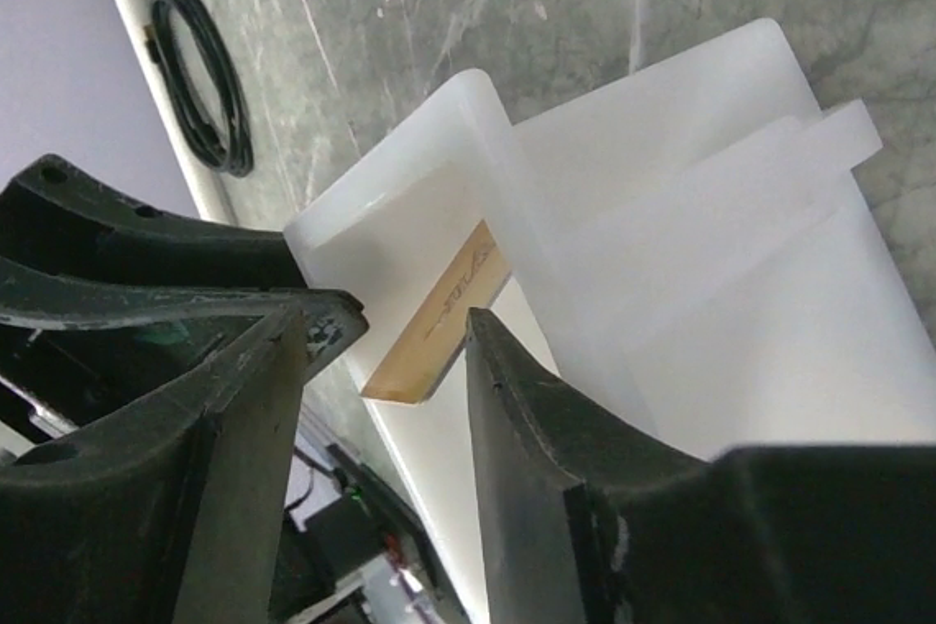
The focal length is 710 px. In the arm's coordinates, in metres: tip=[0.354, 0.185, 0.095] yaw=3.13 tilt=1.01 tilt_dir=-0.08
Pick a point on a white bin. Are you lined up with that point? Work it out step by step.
White bin: pixel (665, 197)
Where the gripper would land, going straight down: (476, 271)
Gap right in the picture: about 0.032 m
Gap up in the picture: about 0.042 m
Picture right, in the arm's axes = (cos(yaw), sin(yaw)) = (cos(3.13), sin(3.13)) = (-1.000, 0.012)
Picture up, in the arm's axes = (-sin(yaw), cos(yaw)) = (-0.012, -1.000)
Move = gap right * picture right + gap up * picture up = 0.032 * (-1.000, 0.012) + 0.042 * (-0.012, -1.000) = (-0.033, -0.042) m
New position = tip + move = (0.354, 0.185) + (-0.033, -0.042) = (0.321, 0.143) m
Length of the move = sqrt((-0.033)^2 + (-0.042)^2) = 0.053 m
Lined up (within 0.02 m)? 0.053 >= 0.02, so no
